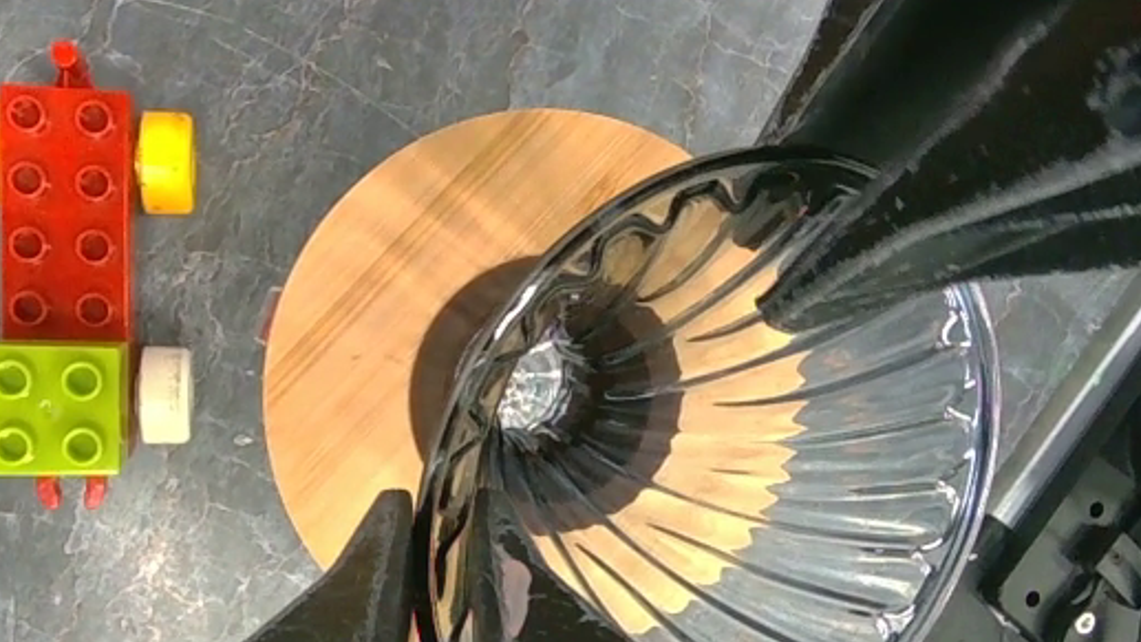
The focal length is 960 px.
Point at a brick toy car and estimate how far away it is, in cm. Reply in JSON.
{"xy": [45, 148], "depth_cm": 23.9}
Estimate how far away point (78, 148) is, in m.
0.240
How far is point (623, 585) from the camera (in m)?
0.196
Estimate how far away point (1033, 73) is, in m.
0.096
